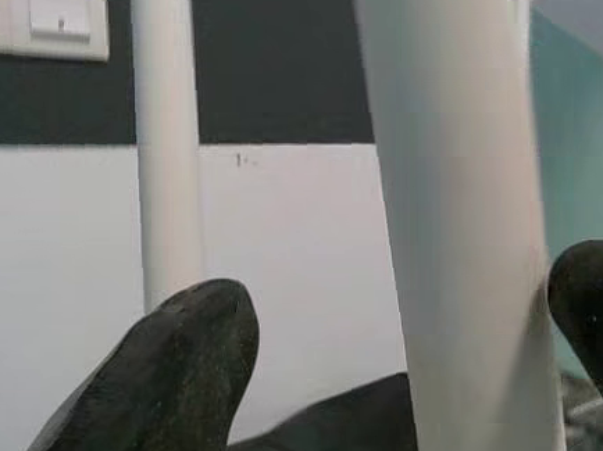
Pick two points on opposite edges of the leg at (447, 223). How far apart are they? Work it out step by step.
Actual span ≈ 2.7 cm
Edges: (389, 229), (541, 215)
Span in the image = √((541 − 389)² + (229 − 215)²) = 153 px
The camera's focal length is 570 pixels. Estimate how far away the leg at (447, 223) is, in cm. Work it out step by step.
Depth = focal length × actual span ÷ span in the image = 570 × 2.7 ÷ 153 = 10.1 cm
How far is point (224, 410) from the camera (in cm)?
8.5
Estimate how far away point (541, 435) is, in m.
0.098
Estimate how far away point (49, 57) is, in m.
0.479
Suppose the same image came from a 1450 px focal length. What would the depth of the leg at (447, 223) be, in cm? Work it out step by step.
Depth = focal length × actual span ÷ span in the image = 1450 × 2.7 ÷ 153 = 25.6 cm
